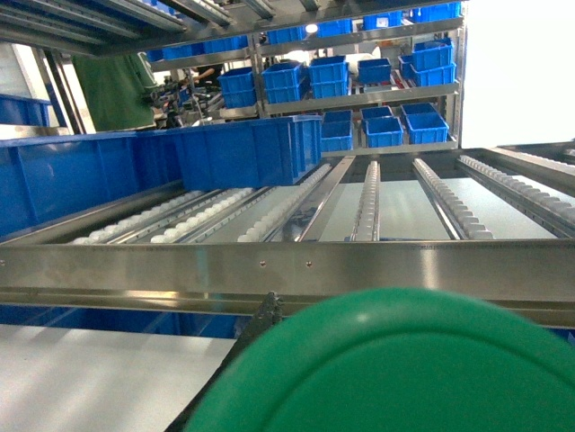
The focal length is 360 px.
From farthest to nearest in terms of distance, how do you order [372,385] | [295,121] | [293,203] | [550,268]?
[295,121] → [293,203] → [550,268] → [372,385]

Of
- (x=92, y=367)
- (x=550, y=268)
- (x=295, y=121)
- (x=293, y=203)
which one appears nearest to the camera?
(x=550, y=268)

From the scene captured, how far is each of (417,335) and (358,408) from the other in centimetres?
1.6

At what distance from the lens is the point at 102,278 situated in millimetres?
493

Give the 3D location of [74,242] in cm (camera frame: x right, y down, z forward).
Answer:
(-34.5, 3.2, 55.9)

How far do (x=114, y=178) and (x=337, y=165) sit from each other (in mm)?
724

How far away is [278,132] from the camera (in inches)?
35.20

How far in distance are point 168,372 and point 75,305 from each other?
0.514ft

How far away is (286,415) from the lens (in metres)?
0.06

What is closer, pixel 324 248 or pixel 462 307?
pixel 462 307

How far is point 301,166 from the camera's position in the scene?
99.6cm

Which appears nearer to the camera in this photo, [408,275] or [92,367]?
[408,275]

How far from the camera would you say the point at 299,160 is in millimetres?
965

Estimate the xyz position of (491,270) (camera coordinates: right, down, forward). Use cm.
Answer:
(20.0, 4.9, 36.6)

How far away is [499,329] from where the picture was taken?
0.06 m

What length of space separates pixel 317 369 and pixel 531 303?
399 mm

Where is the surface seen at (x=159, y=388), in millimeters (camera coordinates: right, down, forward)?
(-179, 220, 474)

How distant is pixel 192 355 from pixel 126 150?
61.6cm

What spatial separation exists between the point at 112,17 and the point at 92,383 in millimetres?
850

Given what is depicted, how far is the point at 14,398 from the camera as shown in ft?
1.61

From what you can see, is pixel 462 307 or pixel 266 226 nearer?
pixel 462 307

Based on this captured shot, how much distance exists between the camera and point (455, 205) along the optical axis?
0.62 meters

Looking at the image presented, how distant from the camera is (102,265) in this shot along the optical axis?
48.4cm
